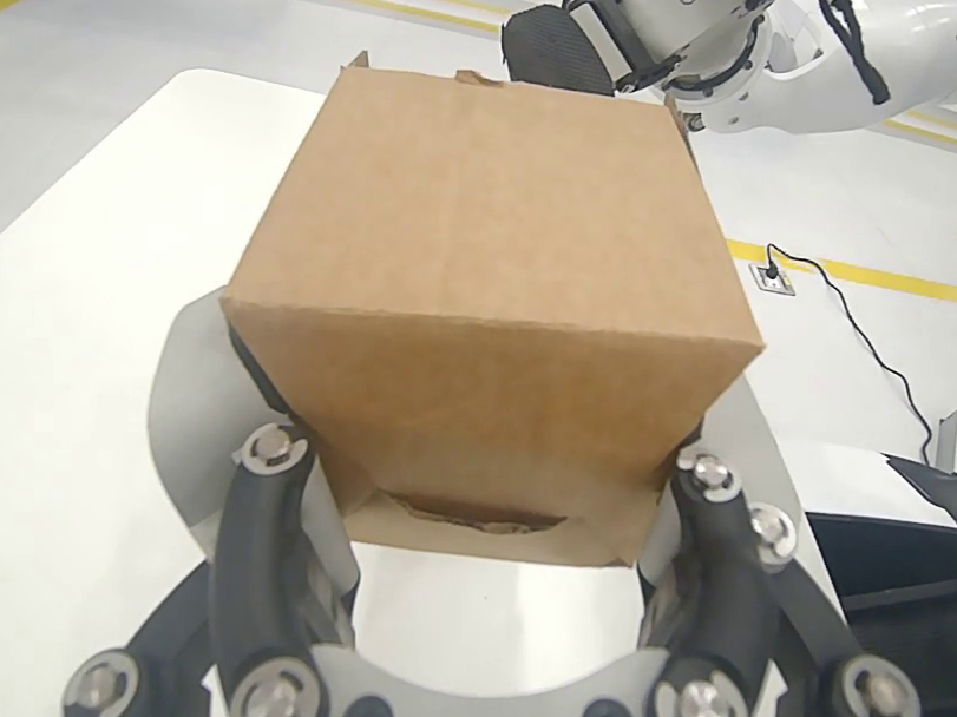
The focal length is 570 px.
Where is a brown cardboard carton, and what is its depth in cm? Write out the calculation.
Position in the image: (491, 290)
Endpoints: (234, 276), (749, 361)
Apparent size = √((749 − 234)² + (361 − 276)²) = 522 px
Real size ≈ 7.6 cm
Distance from the camera = focal length × real size / apparent size = 570 × 7.6 / 522 = 8.3 cm
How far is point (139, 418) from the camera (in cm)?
32.5
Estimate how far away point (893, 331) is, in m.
1.645
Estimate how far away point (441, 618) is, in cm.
28.7
